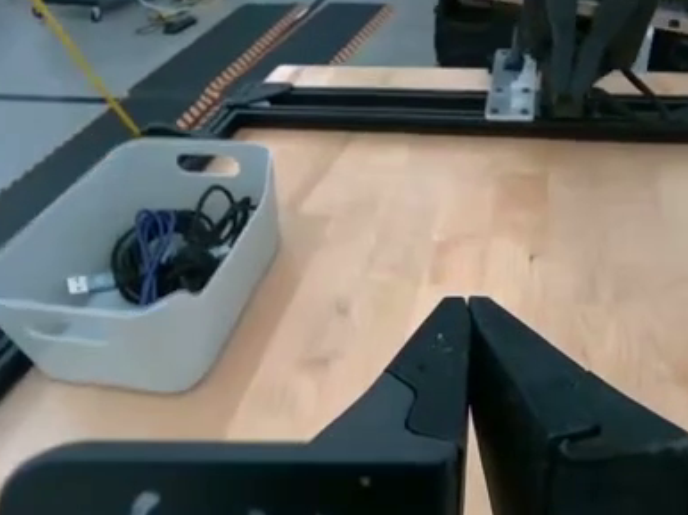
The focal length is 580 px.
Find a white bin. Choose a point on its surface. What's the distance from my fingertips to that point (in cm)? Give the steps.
Where the fingertips would meet: at (463, 333), depth ≈ 11.0 cm
White bin: at (97, 341), depth ≈ 33.7 cm
Ahead = object depth - fingertip depth = 33.7 - 11.0 = 22.7 cm
Right of the fingertips ≈ -19.3 cm
Down from the fingertips ≈ 4.5 cm
Straight-line distance = √(ahead² + right² + down²) = √(22.7² + (-19.3)² + 4.5²) = 30.1 cm
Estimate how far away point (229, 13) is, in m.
3.80
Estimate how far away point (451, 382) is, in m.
0.07
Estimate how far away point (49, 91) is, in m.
2.97
